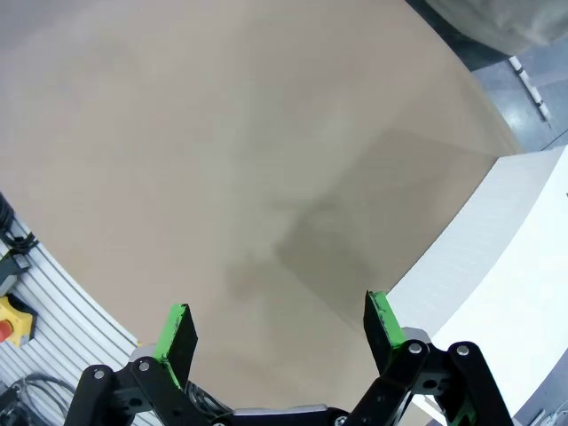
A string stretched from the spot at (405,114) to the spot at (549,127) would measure 172 centimetres.
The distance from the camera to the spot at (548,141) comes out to 134 centimetres.
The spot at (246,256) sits 38 centimetres from the camera.
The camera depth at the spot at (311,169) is 37 centimetres.
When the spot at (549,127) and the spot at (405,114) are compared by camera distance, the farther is the spot at (549,127).
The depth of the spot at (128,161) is 35 centimetres.
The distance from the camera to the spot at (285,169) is 37 centimetres.
